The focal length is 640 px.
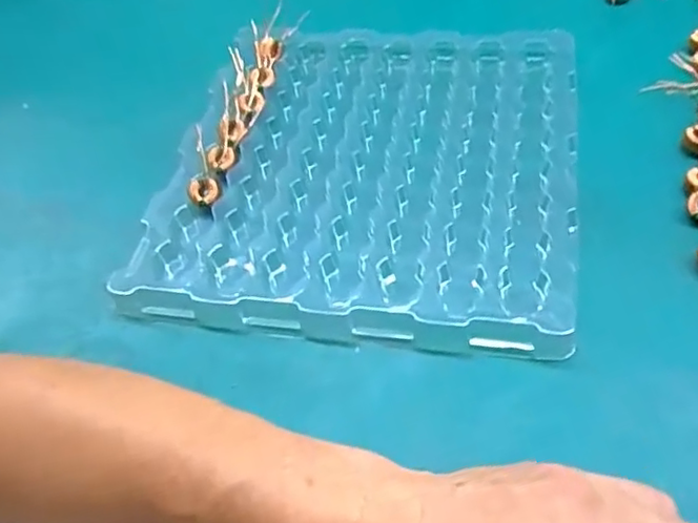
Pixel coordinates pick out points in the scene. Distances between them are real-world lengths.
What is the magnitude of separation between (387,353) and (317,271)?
7.0 centimetres

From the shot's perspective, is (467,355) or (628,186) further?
(628,186)

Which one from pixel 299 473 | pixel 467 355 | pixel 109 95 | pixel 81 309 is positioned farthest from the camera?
pixel 109 95

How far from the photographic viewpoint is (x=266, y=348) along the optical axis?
0.40m

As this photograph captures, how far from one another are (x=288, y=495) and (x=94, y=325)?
231 millimetres

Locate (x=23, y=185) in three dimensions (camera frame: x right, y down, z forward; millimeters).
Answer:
(-260, -61, 529)

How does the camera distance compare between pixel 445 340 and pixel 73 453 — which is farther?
pixel 445 340

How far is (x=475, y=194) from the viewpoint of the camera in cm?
43.4

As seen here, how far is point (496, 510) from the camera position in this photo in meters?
0.23

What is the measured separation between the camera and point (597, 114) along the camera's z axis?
1.618 feet

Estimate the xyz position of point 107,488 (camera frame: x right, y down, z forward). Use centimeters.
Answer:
(-10.2, 9.7, 27.8)

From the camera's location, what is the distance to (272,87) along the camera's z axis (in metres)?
0.53

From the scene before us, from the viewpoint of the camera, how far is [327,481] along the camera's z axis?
260mm

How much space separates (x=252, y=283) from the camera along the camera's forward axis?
41.1 cm

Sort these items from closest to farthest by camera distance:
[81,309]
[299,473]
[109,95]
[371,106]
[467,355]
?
1. [299,473]
2. [467,355]
3. [81,309]
4. [371,106]
5. [109,95]

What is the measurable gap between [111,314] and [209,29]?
2.279 ft

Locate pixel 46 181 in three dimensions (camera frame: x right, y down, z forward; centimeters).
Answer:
(-24.4, -6.5, 53.3)

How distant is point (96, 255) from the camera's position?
1.512ft

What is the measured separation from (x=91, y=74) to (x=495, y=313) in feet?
1.70

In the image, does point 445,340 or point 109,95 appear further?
point 109,95

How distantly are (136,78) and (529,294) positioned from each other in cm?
45.7

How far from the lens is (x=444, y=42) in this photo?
533mm

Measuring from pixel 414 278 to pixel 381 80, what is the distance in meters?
0.20
